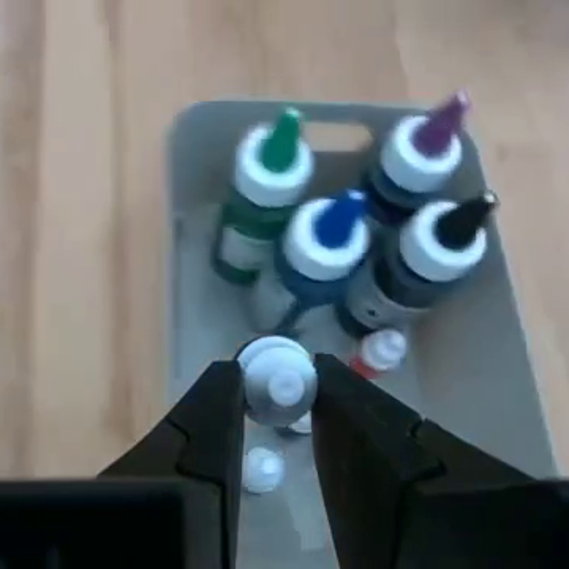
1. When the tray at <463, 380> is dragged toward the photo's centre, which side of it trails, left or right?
right
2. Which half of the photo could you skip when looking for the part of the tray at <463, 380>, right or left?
left
